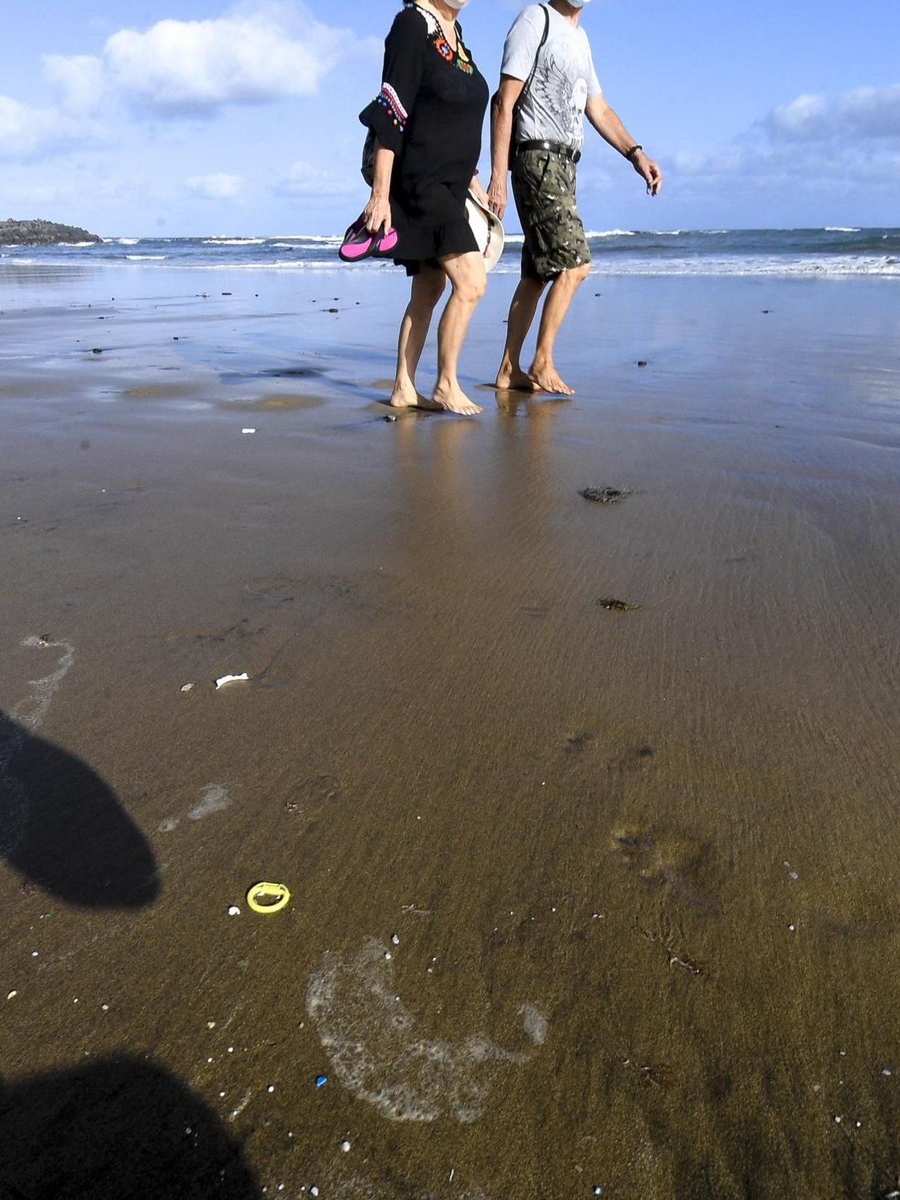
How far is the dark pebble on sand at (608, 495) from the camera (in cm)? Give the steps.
Edges: (580, 495), (629, 494)
True size ≈ 17.2 cm
Size in the image = √((629 - 580)² + (495 - 494)²) = 49 px
Focal length ≈ 910 px
Depth = focal length · true size / size in the image = 910 · 17.2 / 49 = 319.4 cm
